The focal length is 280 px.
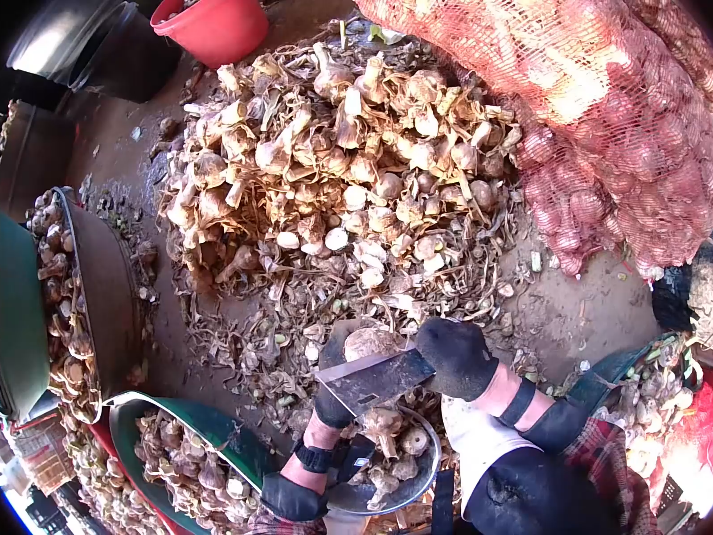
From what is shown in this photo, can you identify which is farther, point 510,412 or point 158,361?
point 158,361

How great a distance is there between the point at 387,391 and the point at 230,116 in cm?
39.1

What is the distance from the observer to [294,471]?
0.839ft

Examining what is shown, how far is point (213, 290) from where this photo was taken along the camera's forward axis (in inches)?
20.60

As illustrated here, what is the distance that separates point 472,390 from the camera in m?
0.260

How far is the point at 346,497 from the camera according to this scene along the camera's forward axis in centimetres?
42.6

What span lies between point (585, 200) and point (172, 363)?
0.946 metres

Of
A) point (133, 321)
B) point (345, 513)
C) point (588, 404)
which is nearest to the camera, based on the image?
point (588, 404)

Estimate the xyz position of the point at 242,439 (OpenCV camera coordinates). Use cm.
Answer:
(-24.9, 36.7, 46.6)

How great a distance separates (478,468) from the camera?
22.2 cm

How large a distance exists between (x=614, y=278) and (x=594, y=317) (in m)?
0.111

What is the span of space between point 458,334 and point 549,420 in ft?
0.518

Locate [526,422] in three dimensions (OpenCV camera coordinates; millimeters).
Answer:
(191, 174, 229)

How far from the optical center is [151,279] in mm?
545

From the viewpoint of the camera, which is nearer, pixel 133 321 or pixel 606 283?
pixel 606 283

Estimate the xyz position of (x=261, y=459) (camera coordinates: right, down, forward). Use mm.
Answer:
(-211, 417, 464)

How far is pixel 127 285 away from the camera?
0.474m

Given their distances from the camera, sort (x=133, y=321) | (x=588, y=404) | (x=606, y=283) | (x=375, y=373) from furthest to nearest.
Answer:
(x=133, y=321) → (x=606, y=283) → (x=588, y=404) → (x=375, y=373)

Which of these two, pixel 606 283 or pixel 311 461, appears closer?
pixel 311 461

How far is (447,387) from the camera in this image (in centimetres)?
25.9

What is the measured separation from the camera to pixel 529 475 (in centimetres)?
15.0

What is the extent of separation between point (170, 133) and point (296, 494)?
796 millimetres

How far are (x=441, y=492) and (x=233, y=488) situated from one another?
411mm
